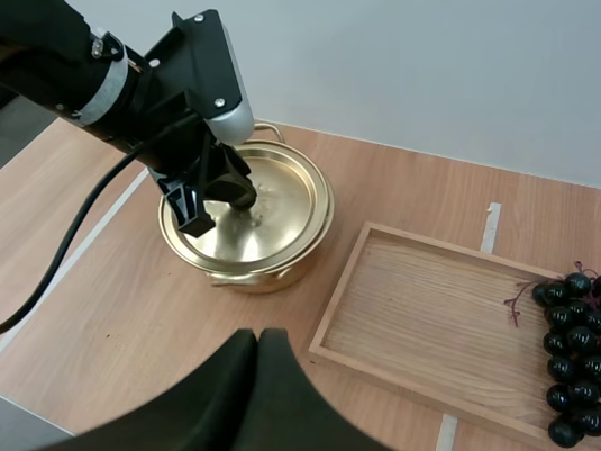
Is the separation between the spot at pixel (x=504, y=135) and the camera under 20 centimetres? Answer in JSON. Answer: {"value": false}
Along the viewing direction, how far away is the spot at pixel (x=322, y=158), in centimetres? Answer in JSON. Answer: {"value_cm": 58.2}
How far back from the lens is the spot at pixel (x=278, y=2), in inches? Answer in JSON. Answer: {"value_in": 19.0}
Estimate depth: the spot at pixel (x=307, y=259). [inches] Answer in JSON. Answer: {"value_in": 17.6}
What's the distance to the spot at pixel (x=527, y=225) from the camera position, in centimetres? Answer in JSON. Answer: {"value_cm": 47.6}
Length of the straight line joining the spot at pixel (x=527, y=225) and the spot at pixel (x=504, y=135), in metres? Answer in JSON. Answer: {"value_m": 0.107}
